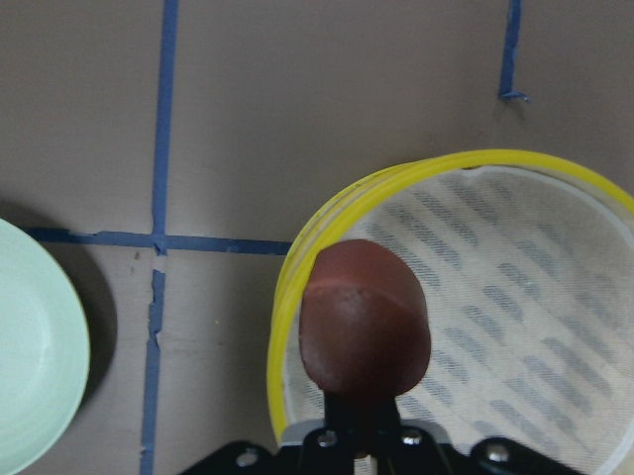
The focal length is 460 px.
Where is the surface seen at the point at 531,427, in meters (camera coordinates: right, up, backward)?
(0.124, -0.110, -0.267)

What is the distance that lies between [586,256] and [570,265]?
0.41 inches

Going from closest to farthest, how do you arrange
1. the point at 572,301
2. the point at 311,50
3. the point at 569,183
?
the point at 569,183 → the point at 572,301 → the point at 311,50

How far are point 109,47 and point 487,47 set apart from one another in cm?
27.0

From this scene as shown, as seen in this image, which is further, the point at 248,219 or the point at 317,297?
the point at 248,219

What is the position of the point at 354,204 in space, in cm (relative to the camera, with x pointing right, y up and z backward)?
(1.7, 1.7, -22.4)

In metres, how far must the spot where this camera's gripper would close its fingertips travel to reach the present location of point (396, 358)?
0.044

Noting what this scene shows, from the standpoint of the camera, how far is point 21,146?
32.1cm

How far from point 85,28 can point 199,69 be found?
0.270 feet

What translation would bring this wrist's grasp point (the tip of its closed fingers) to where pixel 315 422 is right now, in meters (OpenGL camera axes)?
(-0.014, 0.006, 0.030)

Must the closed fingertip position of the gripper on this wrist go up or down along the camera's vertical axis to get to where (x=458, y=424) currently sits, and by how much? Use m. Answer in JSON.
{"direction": "down", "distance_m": 0.049}

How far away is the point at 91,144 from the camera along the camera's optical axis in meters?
0.324

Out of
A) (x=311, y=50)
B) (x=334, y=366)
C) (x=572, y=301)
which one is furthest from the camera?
(x=311, y=50)

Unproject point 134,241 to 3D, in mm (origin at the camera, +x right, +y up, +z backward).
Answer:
(-134, -2, -332)

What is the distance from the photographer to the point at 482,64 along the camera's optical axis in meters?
0.336

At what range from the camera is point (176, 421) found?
0.345m

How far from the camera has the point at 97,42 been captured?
0.319 meters

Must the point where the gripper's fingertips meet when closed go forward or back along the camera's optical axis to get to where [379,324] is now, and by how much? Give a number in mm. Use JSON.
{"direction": "back", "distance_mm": 37}

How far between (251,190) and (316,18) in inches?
5.16

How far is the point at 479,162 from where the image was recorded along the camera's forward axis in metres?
0.231

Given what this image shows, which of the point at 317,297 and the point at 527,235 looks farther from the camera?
the point at 527,235

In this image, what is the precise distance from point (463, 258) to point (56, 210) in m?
0.278

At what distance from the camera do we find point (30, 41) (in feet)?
1.037

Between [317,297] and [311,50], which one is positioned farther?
[311,50]

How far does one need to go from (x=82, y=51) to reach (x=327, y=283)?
291mm

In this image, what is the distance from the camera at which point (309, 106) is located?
33.1 cm

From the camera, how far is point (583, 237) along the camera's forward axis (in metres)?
0.257
